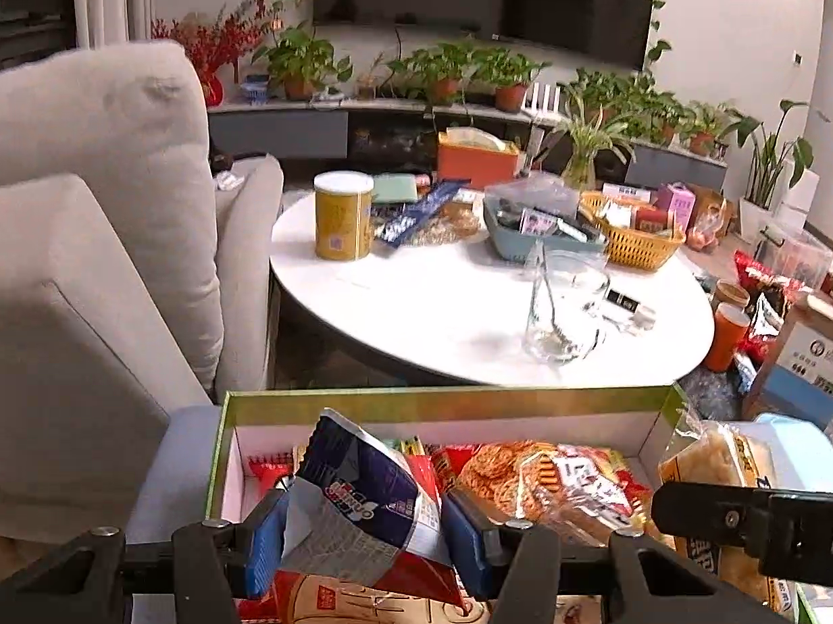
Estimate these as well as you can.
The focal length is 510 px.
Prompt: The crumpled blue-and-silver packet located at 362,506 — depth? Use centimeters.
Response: roughly 12.6 centimeters

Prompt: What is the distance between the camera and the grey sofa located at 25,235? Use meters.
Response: roughly 0.207 meters

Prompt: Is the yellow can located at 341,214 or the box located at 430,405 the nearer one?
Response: the box

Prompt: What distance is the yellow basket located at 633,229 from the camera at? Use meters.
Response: roughly 0.753 meters

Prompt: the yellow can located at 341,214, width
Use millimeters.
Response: roughly 80 millimeters

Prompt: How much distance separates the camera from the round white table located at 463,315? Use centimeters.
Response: roughly 62.9 centimeters

